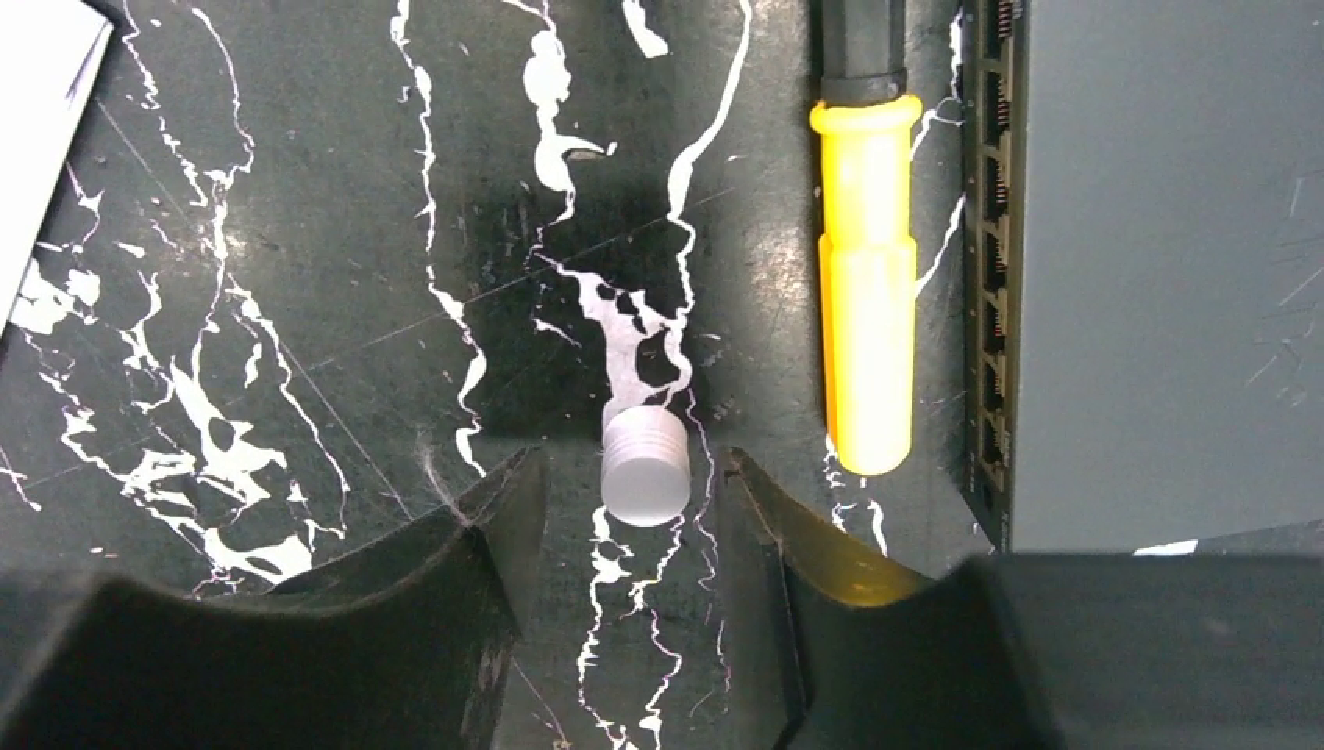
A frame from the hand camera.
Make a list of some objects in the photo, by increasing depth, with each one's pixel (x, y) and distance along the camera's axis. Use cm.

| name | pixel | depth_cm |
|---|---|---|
| yellow handled tool | [864, 121] | 11.4 |
| white cylindrical bottle | [645, 474] | 14.6 |

